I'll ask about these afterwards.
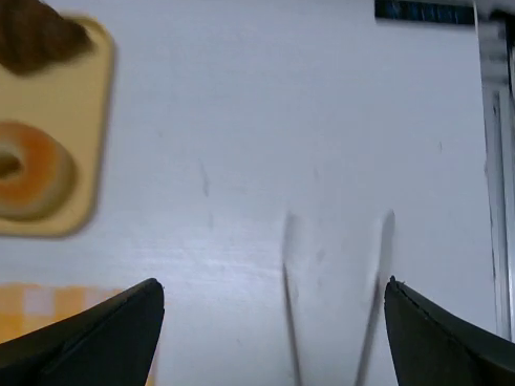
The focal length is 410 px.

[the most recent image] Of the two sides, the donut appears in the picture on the left.
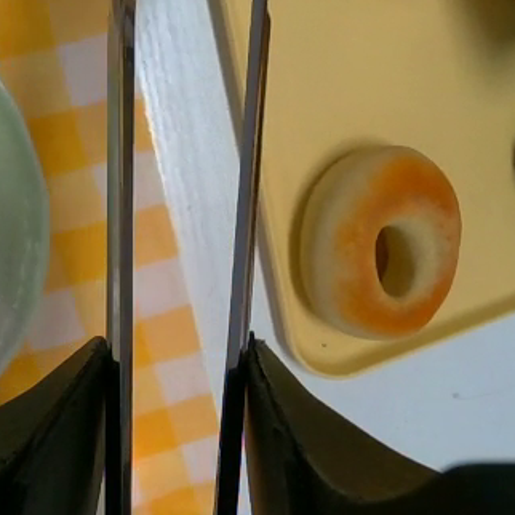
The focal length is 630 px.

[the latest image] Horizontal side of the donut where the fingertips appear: left
